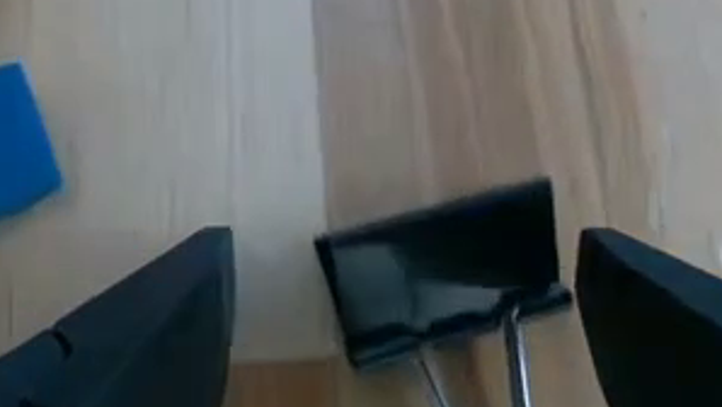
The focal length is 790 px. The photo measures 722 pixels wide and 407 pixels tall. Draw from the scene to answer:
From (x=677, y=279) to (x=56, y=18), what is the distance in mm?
95

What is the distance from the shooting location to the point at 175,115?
0.120 metres

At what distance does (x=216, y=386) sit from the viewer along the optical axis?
0.097m

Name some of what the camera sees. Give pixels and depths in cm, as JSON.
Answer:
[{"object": "small black binder clip", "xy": [442, 277], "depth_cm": 11.4}]

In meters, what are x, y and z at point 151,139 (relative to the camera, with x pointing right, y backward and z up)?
(-0.032, -0.118, 0.010)

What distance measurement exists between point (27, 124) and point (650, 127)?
0.323 ft

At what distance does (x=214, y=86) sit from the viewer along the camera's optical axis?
0.121m

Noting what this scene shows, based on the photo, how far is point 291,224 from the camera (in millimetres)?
120

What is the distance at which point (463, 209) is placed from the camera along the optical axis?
0.114 meters

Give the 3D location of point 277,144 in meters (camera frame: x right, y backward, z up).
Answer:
(-0.013, -0.121, 0.009)

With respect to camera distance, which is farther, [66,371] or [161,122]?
[161,122]

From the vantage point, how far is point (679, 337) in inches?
3.22

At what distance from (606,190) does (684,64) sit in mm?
28

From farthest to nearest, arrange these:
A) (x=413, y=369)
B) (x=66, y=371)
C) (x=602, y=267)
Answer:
(x=413, y=369) > (x=602, y=267) > (x=66, y=371)

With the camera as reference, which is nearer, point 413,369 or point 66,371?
point 66,371

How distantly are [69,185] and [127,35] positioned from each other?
0.025 m

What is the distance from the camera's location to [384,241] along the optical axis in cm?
11.3

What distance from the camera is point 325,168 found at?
0.400 feet
